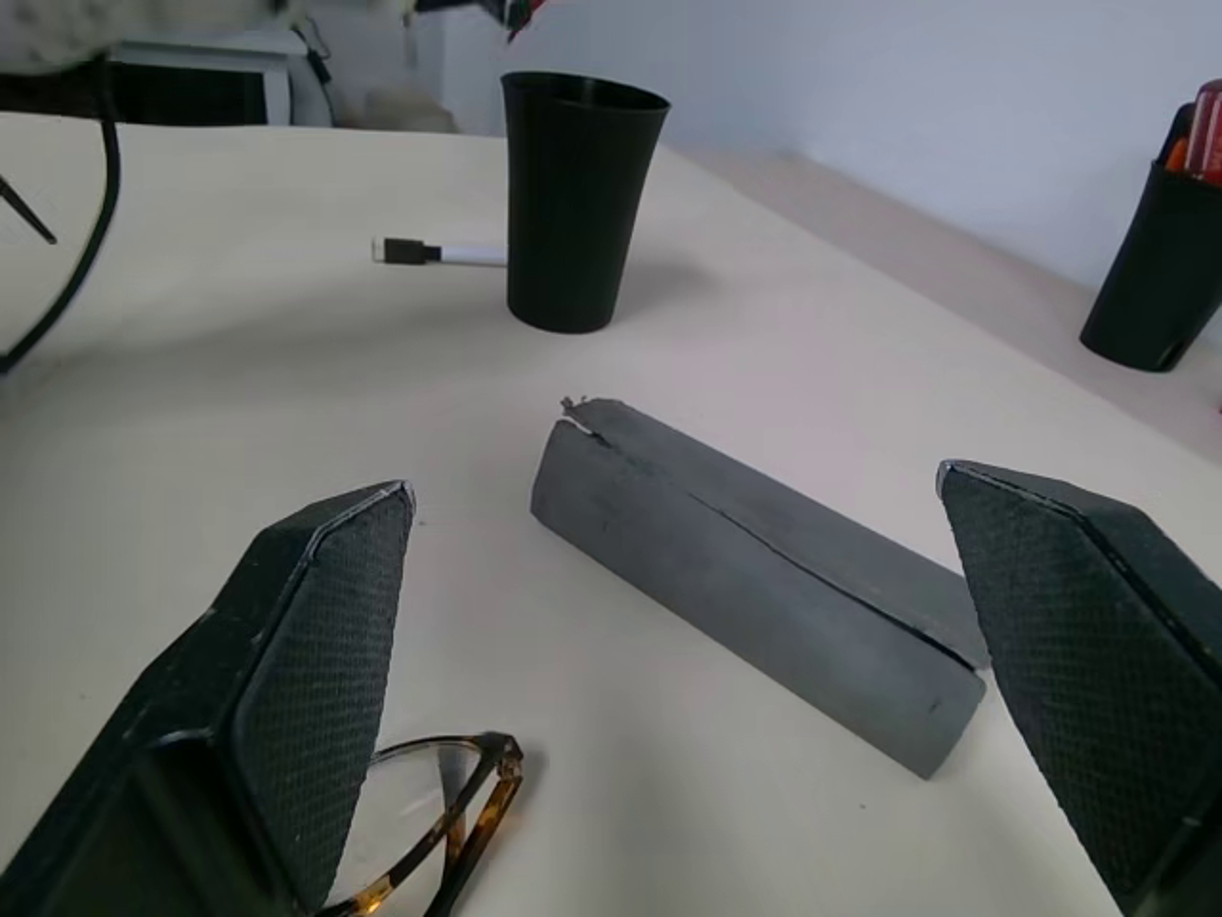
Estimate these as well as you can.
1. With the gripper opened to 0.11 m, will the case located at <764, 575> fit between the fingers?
Yes
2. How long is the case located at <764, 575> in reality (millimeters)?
Around 148 mm
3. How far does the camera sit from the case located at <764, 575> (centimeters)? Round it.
Around 22 cm
